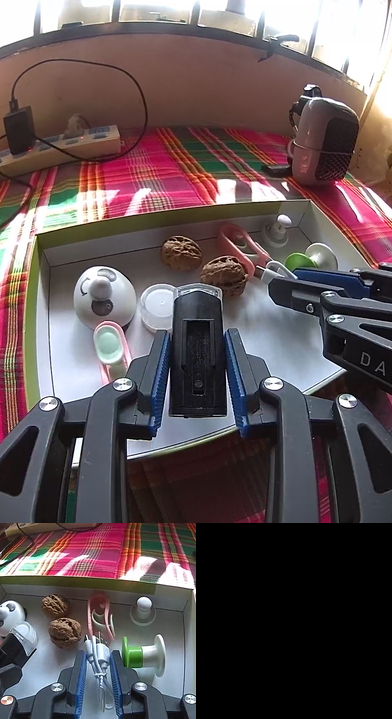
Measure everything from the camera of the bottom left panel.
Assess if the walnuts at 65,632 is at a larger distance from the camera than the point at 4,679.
yes
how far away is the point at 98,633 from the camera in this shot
14.7 centimetres
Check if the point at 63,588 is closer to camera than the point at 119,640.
no
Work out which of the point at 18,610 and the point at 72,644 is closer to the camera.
the point at 72,644
